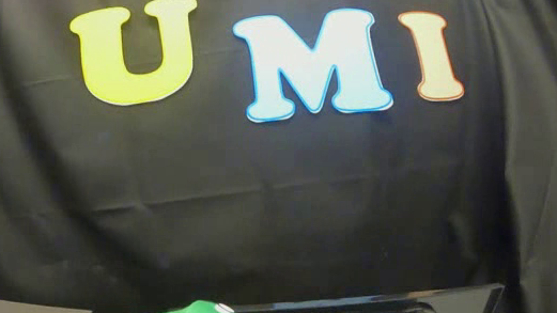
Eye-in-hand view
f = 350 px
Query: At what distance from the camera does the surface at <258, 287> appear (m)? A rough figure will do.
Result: 0.87m.
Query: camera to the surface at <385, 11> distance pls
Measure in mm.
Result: 849mm.
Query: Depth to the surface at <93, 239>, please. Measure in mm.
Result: 808mm.
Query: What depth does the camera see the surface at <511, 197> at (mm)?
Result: 765mm.
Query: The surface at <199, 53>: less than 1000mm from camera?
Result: Yep.
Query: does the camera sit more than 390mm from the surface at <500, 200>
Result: Yep.
